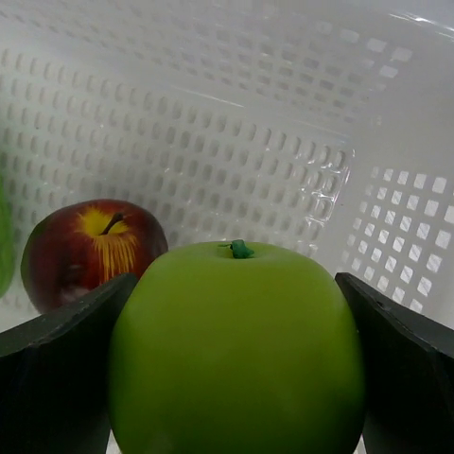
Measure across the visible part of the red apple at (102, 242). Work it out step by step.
True size ≈ 7.1 cm
Edge pixels: (22, 272), (157, 222)
Size in pixels = √((157 − 22)² + (272 − 222)²) = 144 px
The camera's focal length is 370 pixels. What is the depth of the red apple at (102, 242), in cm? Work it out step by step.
Depth = focal length × true size ÷ size in pixels = 370 × 7.1 ÷ 144 = 18.2 cm
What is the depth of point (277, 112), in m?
0.222
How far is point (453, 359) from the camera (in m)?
0.070
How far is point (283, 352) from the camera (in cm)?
8.6
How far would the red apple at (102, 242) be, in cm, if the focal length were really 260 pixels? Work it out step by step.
Depth = focal length × true size ÷ size in pixels = 260 × 7.1 ÷ 144 = 12.8 cm
